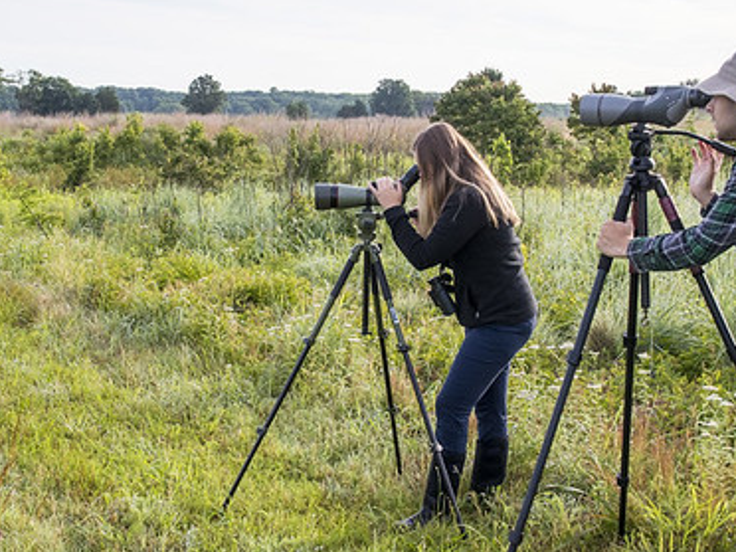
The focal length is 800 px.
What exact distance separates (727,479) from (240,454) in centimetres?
262

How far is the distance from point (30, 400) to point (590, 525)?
3.69 metres

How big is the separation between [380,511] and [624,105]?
7.50ft

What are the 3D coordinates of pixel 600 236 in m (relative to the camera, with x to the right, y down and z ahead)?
(0.89, -0.15, 3.15)

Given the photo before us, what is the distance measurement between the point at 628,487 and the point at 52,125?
112 feet

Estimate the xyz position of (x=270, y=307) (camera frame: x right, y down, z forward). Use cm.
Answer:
(-90, 29, 729)

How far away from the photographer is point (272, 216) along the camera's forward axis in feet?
34.9

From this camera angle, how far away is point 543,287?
7153 mm

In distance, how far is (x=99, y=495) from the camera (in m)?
4.17

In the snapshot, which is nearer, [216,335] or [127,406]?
[127,406]

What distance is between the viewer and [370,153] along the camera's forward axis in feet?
56.7

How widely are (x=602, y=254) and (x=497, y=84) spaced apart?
60.2 feet

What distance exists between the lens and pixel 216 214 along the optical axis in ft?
35.7

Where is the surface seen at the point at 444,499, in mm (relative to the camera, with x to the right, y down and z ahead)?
(372, 1114, 4031)

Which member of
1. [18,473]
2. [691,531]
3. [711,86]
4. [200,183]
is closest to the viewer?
[711,86]

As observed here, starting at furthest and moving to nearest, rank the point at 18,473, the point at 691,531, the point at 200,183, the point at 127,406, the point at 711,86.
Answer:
the point at 200,183, the point at 127,406, the point at 18,473, the point at 691,531, the point at 711,86

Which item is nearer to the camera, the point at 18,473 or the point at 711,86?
the point at 711,86

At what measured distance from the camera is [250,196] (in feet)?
38.1

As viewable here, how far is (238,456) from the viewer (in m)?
4.75

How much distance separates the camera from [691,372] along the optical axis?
569cm

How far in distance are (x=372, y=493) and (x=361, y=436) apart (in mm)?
653

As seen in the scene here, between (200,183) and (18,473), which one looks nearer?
(18,473)

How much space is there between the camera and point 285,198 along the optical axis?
465 inches
